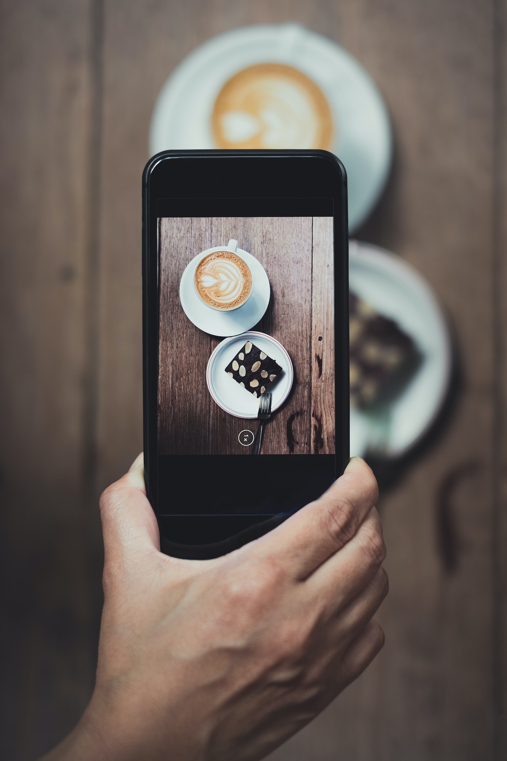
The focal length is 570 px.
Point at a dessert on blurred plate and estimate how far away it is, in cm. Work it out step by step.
Location: (377, 355)
Edges: (362, 299), (385, 401)
Apparent size = √((385 - 362)² + (401 - 299)²) = 105 px
Actual size ≈ 5.9 cm
Distance from the camera = focal length · actual size / apparent size = 570 · 5.9 / 105 = 32.0 cm
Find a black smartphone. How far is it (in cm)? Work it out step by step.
Location: (243, 339)
Edges: (231, 549), (252, 150)
Apparent size = √((252 - 231)² + (549 - 150)²) = 400 px
Actual size ≈ 14.7 cm
Distance from the camera = focal length · actual size / apparent size = 570 · 14.7 / 400 = 20.9 cm
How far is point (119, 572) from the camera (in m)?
0.189
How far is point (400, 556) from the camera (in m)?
0.339
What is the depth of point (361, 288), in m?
0.325
